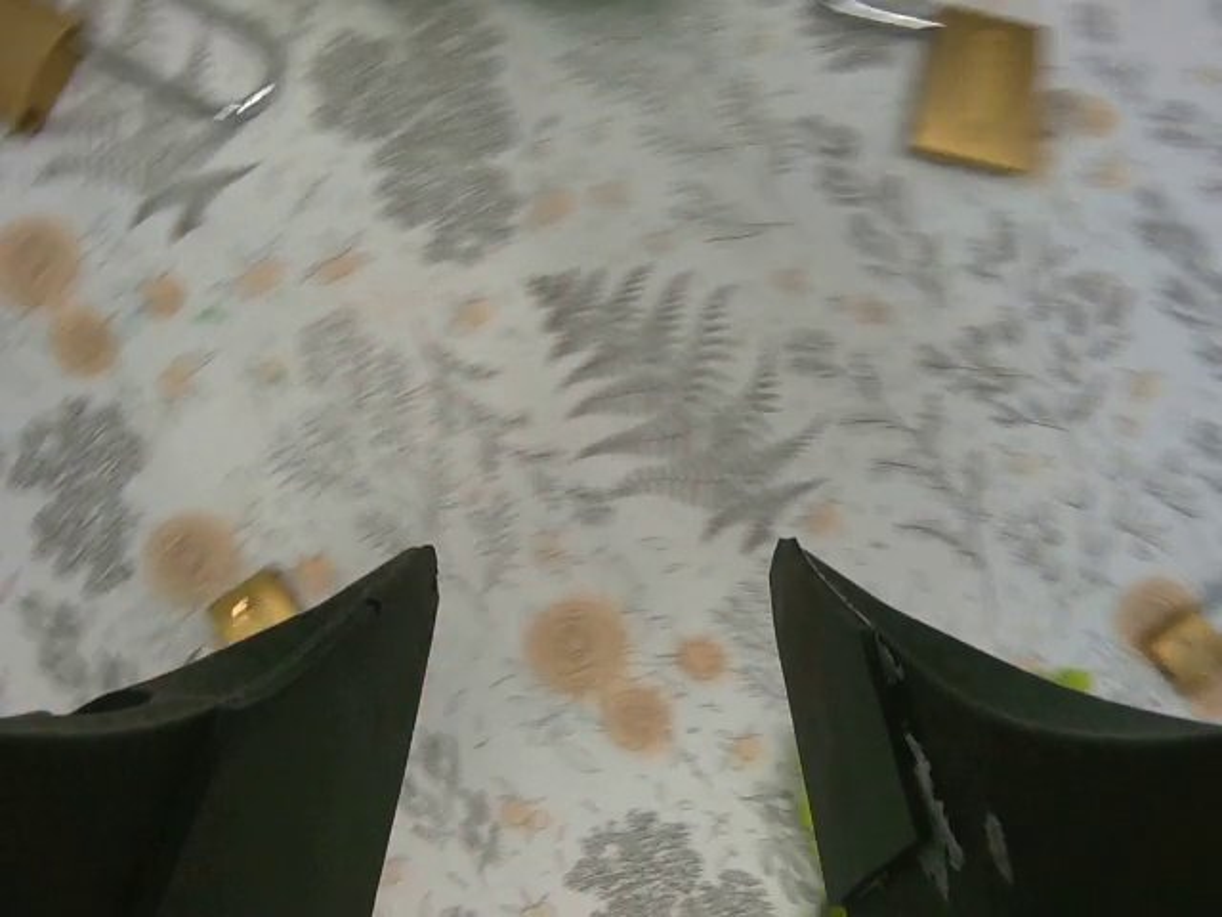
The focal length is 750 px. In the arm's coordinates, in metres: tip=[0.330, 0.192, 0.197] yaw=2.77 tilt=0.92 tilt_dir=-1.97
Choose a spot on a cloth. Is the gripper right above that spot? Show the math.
Cloth: at (604, 554)
Spot straight below the gripper: (592, 530)
Error right in the picture ≈ 0.005 m
Error up in the picture ≈ -0.011 m
Picture right, in the arm's axes = (cos(yaw), sin(yaw)) = (cos(2.77), sin(2.77)) = (-0.932, 0.363)
Picture up, in the arm's axes = (-sin(yaw), cos(yaw)) = (-0.363, -0.932)
Move = error right × picture right + error up × picture up = 0.005 × (-0.932, 0.363) + (-0.011) × (-0.363, -0.932) = (-0.001, 0.012) m
New position = tip + move = (0.330, 0.192) + (-0.001, 0.012) = (0.329, 0.204) m
Distance to move = √((-0.001)² + 0.012²) = 0.012 m
Lined up (within 0.02 m)? 0.012 < 0.02, so yes
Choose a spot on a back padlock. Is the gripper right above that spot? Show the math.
Back padlock: at (976, 90)
Spot straight below the gripper: (592, 530)
Error right in the picture ≈ 0.166 m
Error up in the picture ≈ 0.191 m
Picture right, in the arm's axes = (cos(yaw), sin(yaw)) = (cos(2.77), sin(2.77)) = (-0.932, 0.363)
Picture up, in the arm's axes = (-sin(yaw), cos(yaw)) = (-0.363, -0.932)
Move = error right × picture right + error up × picture up = 0.166 × (-0.932, 0.363) + 0.191 × (-0.363, -0.932) = (-0.224, -0.118) m
New position = tip + move = (0.330, 0.192) + (-0.224, -0.118) = (0.106, 0.074) m
Distance to move = √((-0.224)² + (-0.118)²) = 0.253 m
Lined up (within 0.02 m)? 0.253 ≥ 0.02, so no
